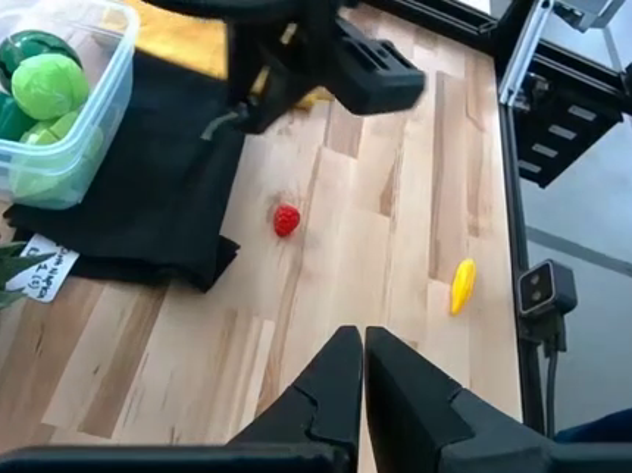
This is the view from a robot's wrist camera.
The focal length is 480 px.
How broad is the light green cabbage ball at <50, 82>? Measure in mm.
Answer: ~51 millimeters
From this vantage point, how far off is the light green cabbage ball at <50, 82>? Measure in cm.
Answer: ~34.1 centimeters
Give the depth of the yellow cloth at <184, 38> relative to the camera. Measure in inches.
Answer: ~19.3 inches
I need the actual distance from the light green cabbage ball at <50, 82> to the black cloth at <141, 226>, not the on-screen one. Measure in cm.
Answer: ~11.9 centimeters
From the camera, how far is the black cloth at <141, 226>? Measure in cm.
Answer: ~37.3 centimeters
